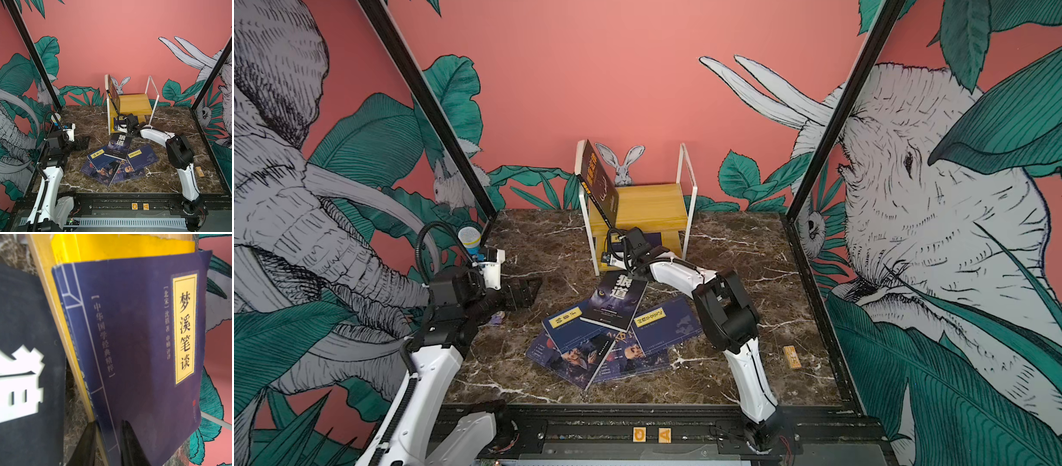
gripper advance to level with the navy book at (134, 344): 1 inch
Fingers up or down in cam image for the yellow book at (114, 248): Up
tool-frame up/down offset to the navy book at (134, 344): 2 inches up
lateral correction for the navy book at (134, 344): Right
